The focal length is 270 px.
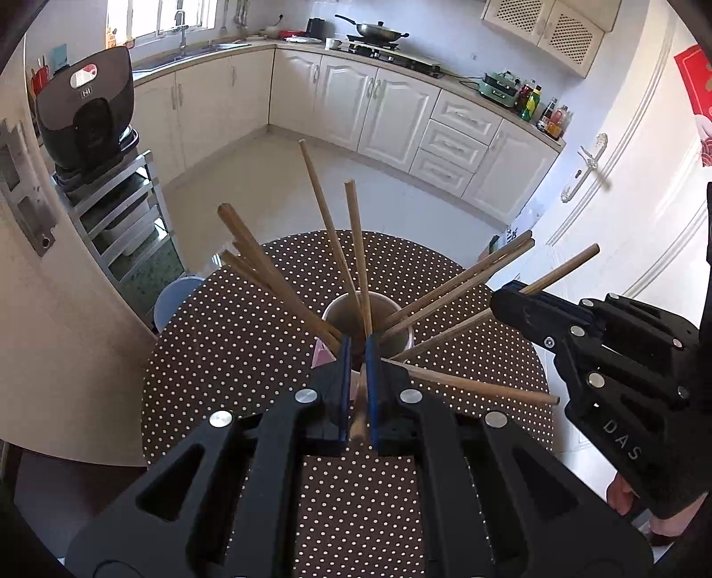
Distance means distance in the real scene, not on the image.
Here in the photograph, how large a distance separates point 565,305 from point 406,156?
1.80 metres

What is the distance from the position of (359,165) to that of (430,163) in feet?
1.61

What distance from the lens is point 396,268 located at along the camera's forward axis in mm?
409

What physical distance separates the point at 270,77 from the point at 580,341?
2.22 meters

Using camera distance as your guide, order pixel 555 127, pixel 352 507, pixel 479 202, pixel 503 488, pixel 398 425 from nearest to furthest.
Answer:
pixel 503 488, pixel 398 425, pixel 352 507, pixel 555 127, pixel 479 202

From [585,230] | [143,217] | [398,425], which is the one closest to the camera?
[398,425]

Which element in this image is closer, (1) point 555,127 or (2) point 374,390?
(2) point 374,390

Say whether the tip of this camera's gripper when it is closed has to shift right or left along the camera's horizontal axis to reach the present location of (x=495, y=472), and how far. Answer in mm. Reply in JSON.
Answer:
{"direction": "right", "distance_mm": 33}

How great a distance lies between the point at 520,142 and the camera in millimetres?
1267

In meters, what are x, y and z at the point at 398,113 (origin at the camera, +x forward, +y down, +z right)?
(1.494, -1.010, 0.252)

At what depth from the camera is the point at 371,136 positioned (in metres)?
1.69

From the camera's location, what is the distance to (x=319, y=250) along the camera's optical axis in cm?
39.8

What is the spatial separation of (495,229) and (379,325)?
1.79 meters

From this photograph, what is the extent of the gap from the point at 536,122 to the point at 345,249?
1706 mm

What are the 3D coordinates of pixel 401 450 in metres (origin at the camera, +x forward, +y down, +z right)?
(0.065, 0.049, 0.012)

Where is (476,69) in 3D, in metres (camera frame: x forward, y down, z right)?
(1.433, -1.486, 0.852)

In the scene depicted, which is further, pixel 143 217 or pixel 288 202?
pixel 288 202

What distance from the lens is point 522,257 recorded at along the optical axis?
30.28 inches

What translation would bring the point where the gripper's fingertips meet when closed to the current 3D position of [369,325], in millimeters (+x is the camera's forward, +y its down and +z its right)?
(86, 5, 9)

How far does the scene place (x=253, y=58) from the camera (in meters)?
1.29

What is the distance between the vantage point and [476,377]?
323 millimetres

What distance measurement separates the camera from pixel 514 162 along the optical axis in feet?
4.50

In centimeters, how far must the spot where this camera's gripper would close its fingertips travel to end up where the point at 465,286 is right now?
11.4

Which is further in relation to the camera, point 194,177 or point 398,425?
point 194,177

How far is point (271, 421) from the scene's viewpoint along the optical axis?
6.5 cm

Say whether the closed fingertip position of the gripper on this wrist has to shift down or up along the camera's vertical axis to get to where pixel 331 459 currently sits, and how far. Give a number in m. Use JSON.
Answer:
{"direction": "down", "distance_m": 0.156}

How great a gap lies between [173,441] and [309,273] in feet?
0.92
